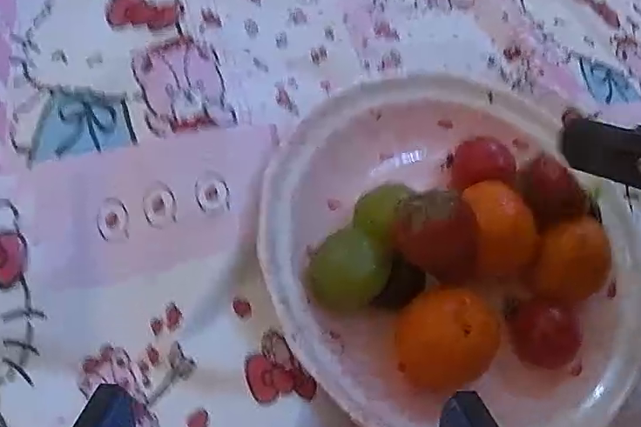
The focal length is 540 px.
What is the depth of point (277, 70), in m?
0.267
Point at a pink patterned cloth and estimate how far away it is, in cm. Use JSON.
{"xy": [28, 99], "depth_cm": 23.2}
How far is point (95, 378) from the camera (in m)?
0.206
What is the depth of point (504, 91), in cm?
26.7
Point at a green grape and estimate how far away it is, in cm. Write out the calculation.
Pixel: (347, 271)
Edges: (318, 302), (375, 240)
Span in the image = sqrt((375 - 318)**2 + (302 - 240)**2) = 84 px
True span ~ 3.4 cm
Depth = focal length * true span / span in the image = 540 * 3.4 / 84 = 21.9 cm
